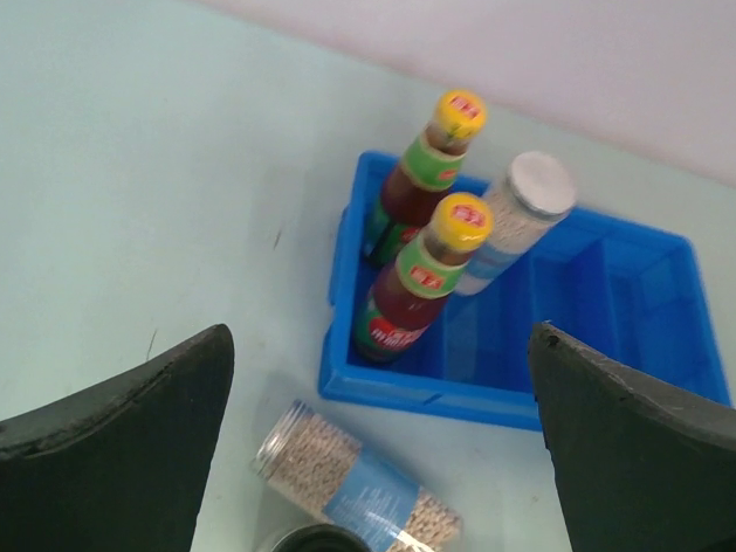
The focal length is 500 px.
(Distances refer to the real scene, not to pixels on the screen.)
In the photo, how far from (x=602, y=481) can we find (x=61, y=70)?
22.01 inches

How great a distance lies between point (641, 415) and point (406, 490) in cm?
28.8

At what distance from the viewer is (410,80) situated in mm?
604

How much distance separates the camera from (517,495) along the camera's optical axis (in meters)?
0.418

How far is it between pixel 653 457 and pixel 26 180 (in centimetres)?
48.9

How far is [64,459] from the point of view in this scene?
0.234 ft

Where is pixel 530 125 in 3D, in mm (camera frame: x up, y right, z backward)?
(191, 207, -629)

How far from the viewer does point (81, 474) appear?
0.075 meters

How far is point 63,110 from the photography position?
461mm

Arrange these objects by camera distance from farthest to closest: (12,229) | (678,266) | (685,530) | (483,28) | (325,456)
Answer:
(483,28)
(678,266)
(12,229)
(325,456)
(685,530)

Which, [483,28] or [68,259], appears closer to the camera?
[68,259]

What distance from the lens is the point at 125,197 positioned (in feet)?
1.446

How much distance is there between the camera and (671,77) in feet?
1.868

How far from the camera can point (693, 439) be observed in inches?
2.70

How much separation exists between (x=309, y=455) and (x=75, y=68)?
16.70 inches

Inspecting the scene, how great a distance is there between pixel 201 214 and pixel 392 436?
0.835 feet

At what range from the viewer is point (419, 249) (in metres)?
0.306

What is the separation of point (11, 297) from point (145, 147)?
171 millimetres

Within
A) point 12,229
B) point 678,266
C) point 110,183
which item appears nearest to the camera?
point 12,229

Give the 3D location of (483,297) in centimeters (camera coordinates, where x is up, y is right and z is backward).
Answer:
(-2.1, 11.4, -49.0)

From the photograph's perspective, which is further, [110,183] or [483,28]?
[483,28]

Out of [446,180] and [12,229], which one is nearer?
[446,180]

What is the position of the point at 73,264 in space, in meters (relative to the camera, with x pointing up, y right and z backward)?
(0.009, -0.233, -0.404)
